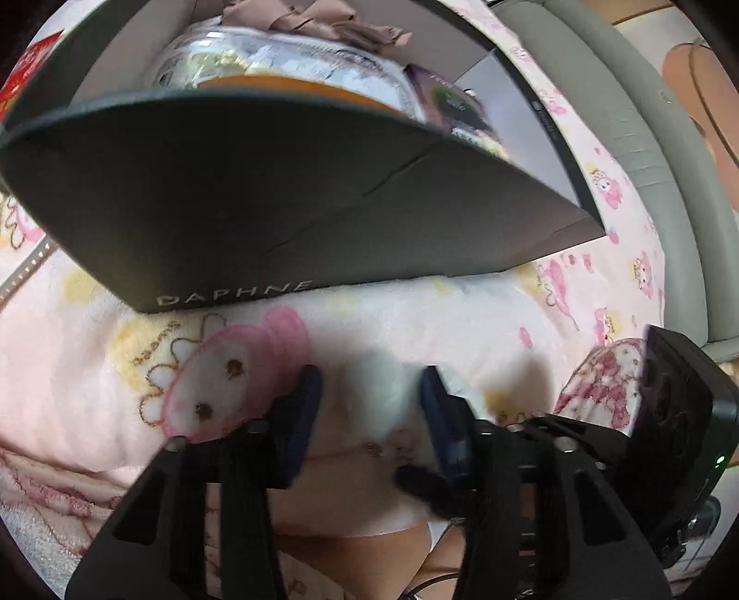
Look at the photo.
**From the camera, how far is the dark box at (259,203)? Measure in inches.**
~2.3 in

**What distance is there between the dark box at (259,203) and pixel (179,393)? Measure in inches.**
~3.4 in

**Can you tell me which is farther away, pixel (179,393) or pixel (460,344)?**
pixel (460,344)

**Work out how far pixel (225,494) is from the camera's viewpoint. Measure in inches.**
~2.0 in

